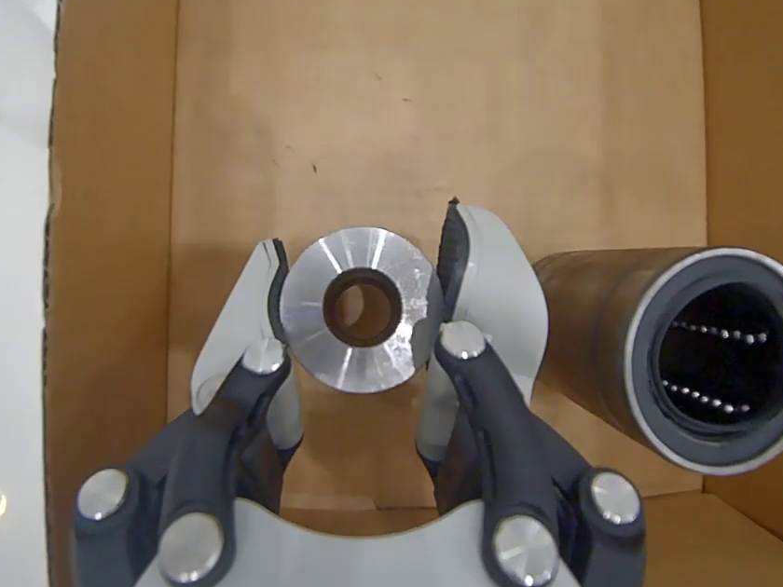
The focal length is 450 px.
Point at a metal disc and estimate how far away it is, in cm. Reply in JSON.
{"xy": [371, 258], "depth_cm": 11.1}
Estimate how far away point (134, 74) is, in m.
0.127
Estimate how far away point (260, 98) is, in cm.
16.1
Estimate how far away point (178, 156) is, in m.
0.157
